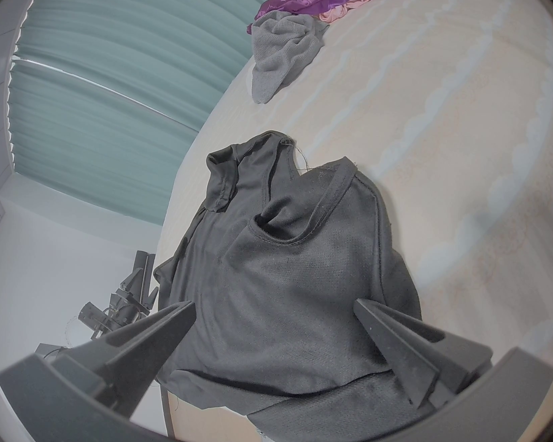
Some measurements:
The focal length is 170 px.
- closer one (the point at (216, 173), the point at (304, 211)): The point at (304, 211)
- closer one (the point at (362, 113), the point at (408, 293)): The point at (408, 293)
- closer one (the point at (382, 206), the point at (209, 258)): The point at (382, 206)
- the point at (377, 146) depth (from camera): 5 in
